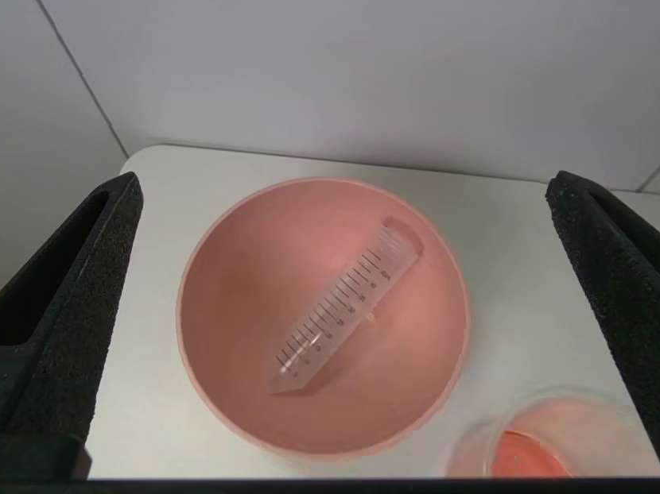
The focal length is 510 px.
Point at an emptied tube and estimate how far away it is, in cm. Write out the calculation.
Pixel: (347, 308)
Edges: (268, 390), (410, 231)
Apparent size = sqrt((410 - 268)^2 + (390 - 231)^2) = 213 px
True size: about 12.1 cm
Distance = focal length * true size / apparent size = 510 * 12.1 / 213 = 29.0 cm
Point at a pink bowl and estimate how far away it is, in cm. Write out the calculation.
Pixel: (231, 367)
Edges: (178, 316), (467, 316)
Apparent size = 467 - 178 = 289 px
True size: about 14.8 cm
Distance = focal length * true size / apparent size = 510 * 14.8 / 289 = 26.1 cm
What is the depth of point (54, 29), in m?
0.32
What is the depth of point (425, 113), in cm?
33.5
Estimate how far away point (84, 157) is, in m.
0.45
